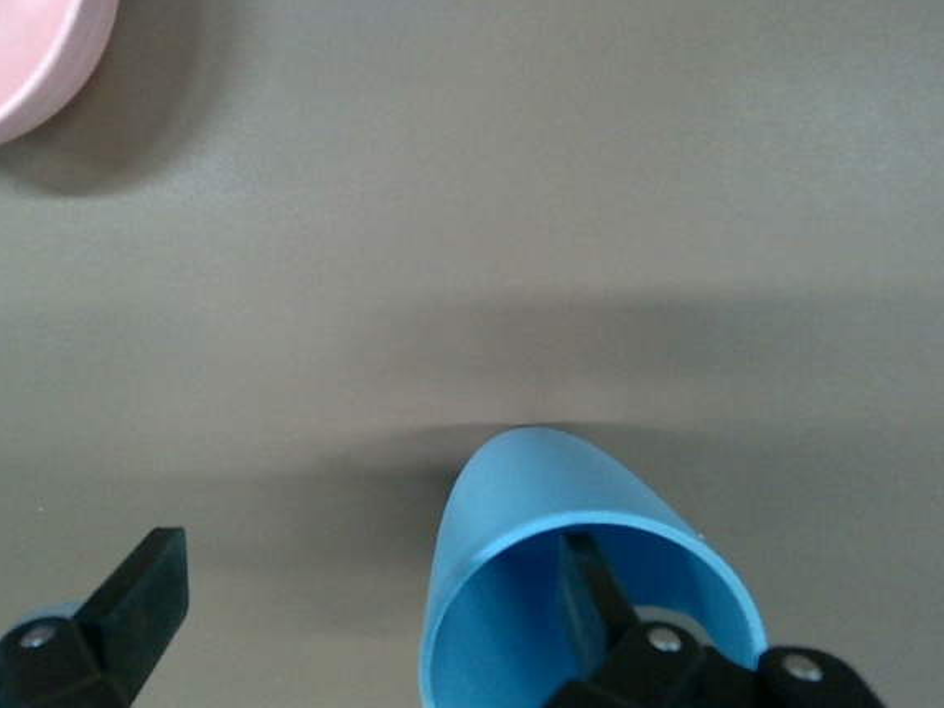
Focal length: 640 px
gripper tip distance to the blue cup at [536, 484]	2 in
